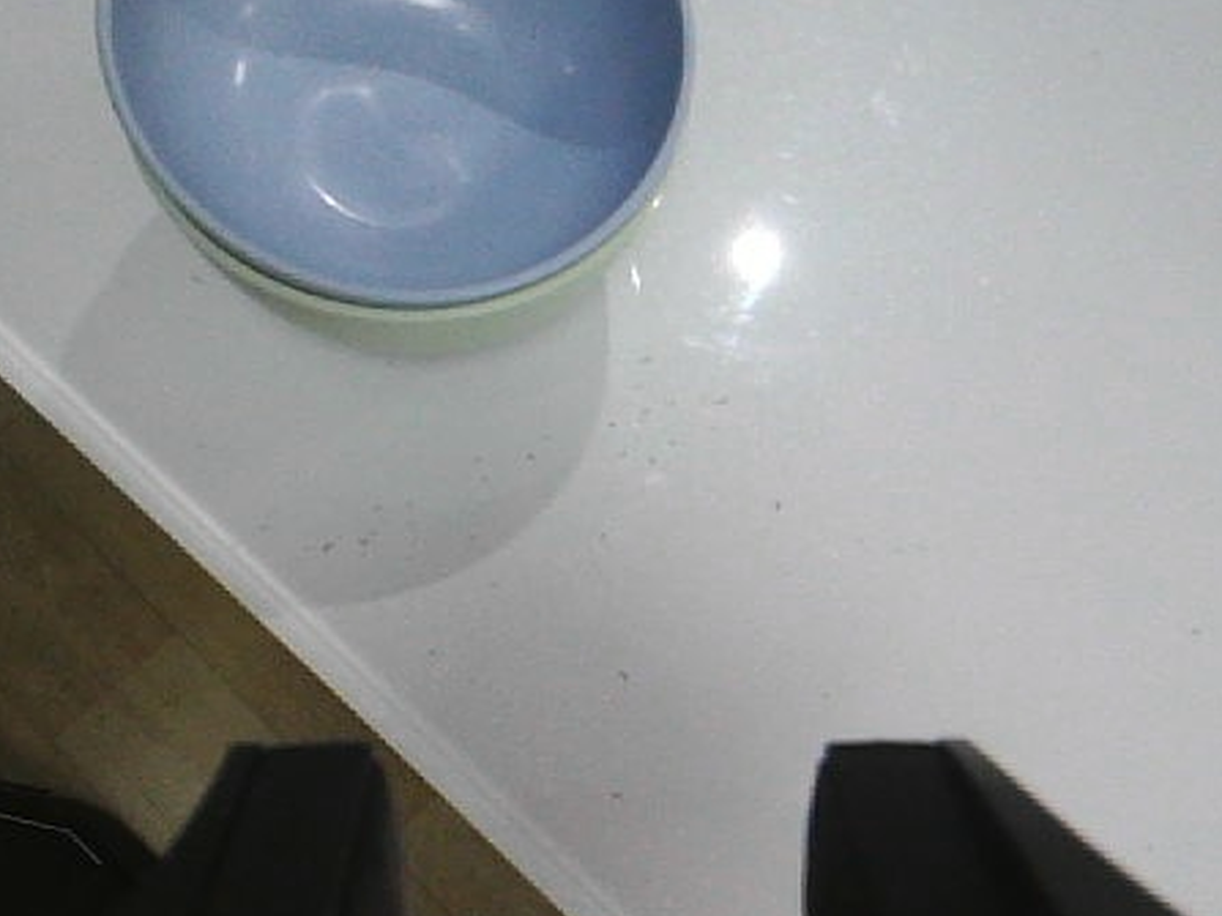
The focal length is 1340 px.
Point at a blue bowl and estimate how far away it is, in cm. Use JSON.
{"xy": [400, 75], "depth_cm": 37.1}
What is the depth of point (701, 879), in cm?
31.6
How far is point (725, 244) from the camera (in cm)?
38.2
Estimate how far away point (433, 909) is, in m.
1.050
